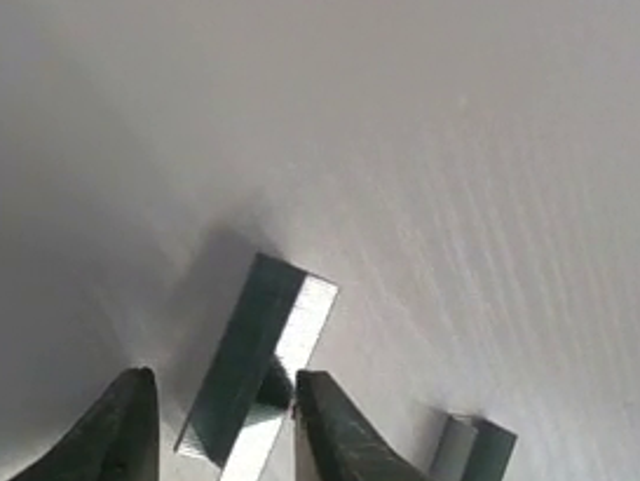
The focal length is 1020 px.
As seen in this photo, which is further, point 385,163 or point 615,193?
point 615,193

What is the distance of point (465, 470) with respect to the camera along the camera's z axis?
0.201 metres

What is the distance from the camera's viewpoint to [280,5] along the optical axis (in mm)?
149

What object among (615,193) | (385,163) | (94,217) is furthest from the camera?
(615,193)

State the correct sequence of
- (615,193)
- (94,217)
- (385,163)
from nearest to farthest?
(94,217) < (385,163) < (615,193)

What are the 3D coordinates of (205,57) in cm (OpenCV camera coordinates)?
(-1.6, -2.6, 14.3)

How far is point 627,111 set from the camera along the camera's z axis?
0.208 metres

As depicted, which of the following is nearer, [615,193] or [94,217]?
[94,217]

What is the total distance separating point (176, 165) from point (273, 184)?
18 mm

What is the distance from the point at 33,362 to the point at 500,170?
0.093 metres

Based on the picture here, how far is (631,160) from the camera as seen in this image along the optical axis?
0.698ft

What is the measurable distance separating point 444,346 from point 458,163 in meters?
0.035

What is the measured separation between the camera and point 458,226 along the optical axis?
7.30 inches

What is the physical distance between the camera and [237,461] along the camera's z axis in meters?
0.161

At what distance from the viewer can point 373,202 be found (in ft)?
0.561

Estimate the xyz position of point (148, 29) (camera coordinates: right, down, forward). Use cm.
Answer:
(-2.3, -2.8, 13.6)

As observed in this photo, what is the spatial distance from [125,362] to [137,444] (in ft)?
0.106

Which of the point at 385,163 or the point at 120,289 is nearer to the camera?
the point at 120,289

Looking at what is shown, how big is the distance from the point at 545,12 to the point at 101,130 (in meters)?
0.089

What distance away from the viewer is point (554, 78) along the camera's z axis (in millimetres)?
192

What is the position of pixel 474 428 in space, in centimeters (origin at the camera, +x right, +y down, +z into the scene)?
(3.0, 3.7, 20.2)

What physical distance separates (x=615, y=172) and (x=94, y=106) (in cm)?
11.8

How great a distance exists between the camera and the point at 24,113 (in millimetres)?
128
